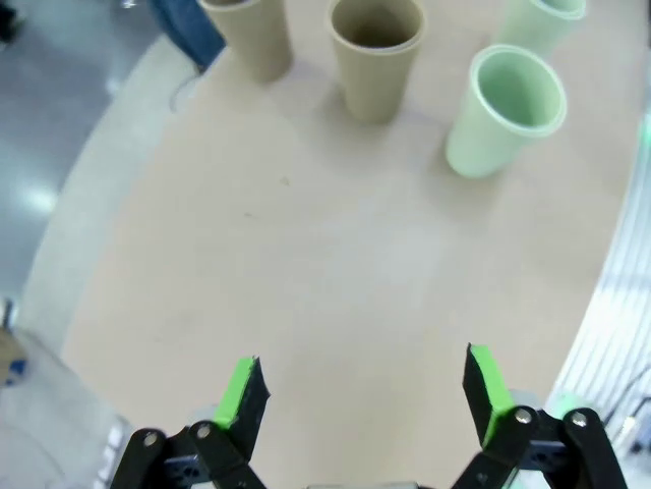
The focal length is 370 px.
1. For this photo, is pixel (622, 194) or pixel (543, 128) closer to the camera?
pixel (543, 128)
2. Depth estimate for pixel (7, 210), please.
approximately 152.9 centimeters
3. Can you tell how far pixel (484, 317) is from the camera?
approximately 39.1 centimeters
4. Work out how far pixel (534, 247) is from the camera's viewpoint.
approximately 39.5 centimeters
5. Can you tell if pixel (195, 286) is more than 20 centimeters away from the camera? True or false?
true
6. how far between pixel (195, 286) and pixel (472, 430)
approximately 37.3 centimeters
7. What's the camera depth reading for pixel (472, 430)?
approximately 37.6 centimeters
